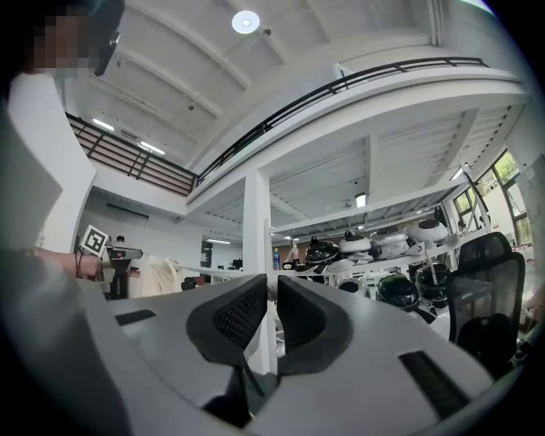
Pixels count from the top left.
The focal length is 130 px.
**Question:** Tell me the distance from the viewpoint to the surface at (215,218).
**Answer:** Depth: 3.7 m.

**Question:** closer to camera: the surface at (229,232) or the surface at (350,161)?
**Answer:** The surface at (350,161) is the nearer one.

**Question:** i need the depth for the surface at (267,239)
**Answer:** I'd estimate 1.3 m.

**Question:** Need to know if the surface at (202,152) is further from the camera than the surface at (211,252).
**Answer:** No

